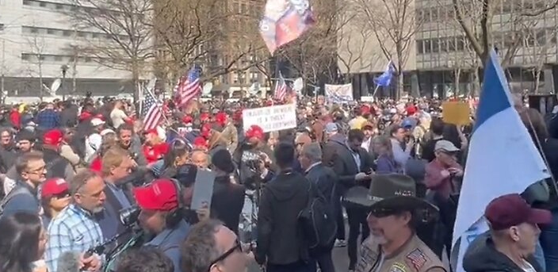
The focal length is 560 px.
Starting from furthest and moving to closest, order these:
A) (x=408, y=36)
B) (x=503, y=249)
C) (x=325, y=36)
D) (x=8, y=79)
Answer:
(x=8, y=79) → (x=325, y=36) → (x=408, y=36) → (x=503, y=249)

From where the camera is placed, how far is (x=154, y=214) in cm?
376

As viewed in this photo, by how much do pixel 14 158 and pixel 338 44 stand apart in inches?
1535

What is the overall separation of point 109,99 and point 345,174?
1987 centimetres

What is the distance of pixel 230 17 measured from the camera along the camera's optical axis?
86.8 feet

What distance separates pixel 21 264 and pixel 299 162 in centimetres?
458

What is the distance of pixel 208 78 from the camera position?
88.4 feet

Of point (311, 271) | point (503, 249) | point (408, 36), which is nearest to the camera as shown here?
point (503, 249)

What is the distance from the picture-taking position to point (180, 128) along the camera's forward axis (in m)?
14.6

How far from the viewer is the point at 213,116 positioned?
19.3 metres

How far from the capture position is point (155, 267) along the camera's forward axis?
2.71 m

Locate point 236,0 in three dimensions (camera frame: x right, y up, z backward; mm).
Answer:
(-2236, 7203, -29634)

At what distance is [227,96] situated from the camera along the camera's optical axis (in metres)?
51.7

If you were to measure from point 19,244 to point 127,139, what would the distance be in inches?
240

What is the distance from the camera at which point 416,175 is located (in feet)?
22.3

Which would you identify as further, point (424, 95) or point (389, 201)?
point (424, 95)

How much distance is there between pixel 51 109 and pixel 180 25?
693cm

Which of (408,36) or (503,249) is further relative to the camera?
(408,36)

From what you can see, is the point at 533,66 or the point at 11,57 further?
the point at 11,57

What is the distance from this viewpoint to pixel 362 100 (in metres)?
32.5

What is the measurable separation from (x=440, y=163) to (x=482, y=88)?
2718 millimetres

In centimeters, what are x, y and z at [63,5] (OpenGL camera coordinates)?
(-2111, 1281, -5544)

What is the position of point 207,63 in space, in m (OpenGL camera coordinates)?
(-3.60, 3.70, -28.41)
